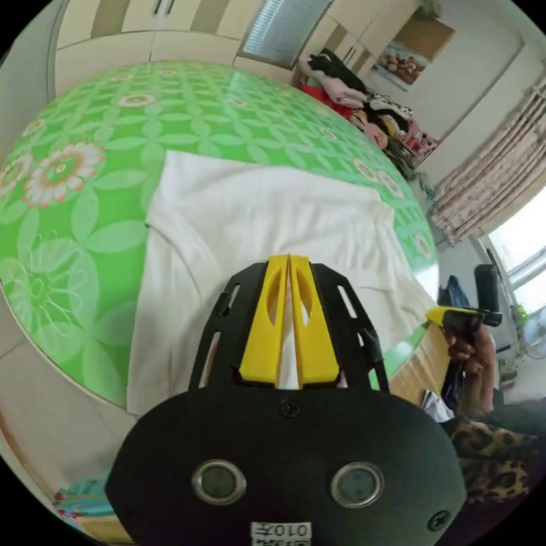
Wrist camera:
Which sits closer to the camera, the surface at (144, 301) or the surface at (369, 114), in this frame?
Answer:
The surface at (144, 301) is nearer the lens.
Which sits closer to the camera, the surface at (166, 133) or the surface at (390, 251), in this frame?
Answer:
The surface at (166, 133) is nearer the lens.
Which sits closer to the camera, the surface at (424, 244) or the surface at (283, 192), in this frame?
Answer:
The surface at (283, 192) is nearer the lens.
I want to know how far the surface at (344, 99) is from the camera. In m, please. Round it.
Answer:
The depth is 0.93 m.
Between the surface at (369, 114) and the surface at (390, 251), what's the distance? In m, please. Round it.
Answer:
The distance is about 1.77 m.
